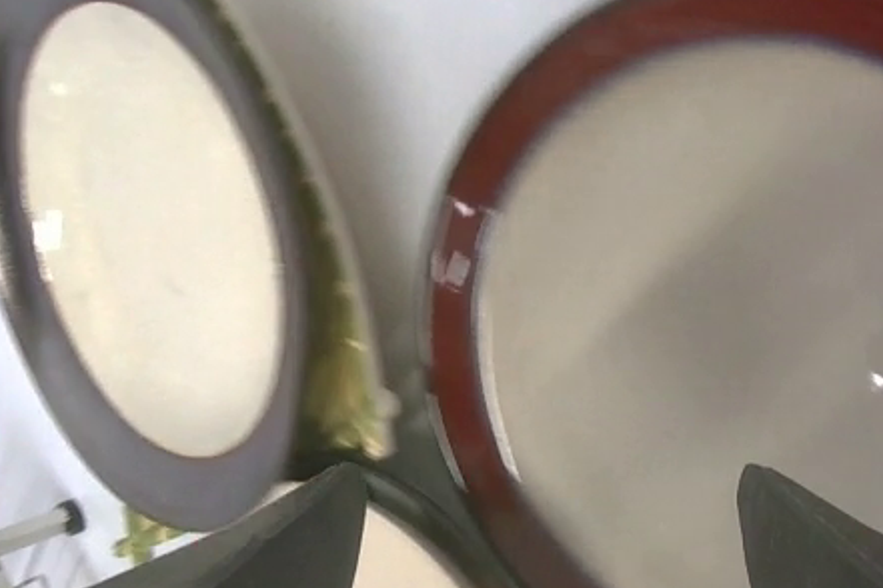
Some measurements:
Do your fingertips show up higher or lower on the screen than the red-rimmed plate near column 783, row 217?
In the picture, the fingertips appear lower than the red-rimmed plate near column 783, row 217.
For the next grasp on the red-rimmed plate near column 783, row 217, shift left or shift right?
Should be right.
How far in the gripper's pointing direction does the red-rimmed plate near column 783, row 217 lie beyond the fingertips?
Looks like 8 centimetres.
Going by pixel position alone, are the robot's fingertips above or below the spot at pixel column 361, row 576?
In the photo, the robot's fingertips are above the spot at pixel column 361, row 576.
